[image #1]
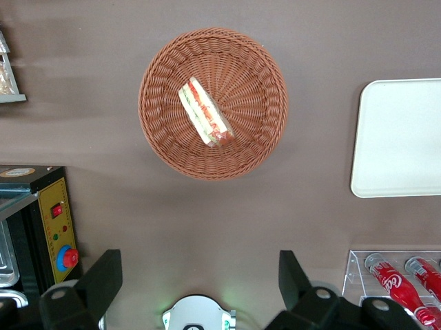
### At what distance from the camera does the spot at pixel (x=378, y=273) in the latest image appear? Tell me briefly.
Close to 24.6 in.

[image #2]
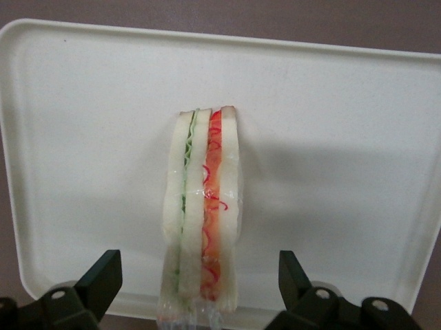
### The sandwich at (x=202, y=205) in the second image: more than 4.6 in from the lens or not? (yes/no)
yes

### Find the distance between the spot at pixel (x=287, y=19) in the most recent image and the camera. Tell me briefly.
About 7.9 in from the camera.

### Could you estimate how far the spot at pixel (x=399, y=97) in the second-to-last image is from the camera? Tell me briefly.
Somewhere near 22.3 in.

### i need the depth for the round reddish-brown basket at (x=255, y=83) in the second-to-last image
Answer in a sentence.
The round reddish-brown basket at (x=255, y=83) in the second-to-last image sits about 21.6 in away.

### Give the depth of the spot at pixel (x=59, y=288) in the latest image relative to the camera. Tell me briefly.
Roughly 4.3 in.

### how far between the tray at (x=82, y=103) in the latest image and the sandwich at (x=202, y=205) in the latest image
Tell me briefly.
About 5.7 in, straight-line.

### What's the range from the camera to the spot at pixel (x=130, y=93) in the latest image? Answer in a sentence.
I'd say 8.7 in.

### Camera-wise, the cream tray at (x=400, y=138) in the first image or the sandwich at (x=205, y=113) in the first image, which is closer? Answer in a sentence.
The nearer one is the sandwich.

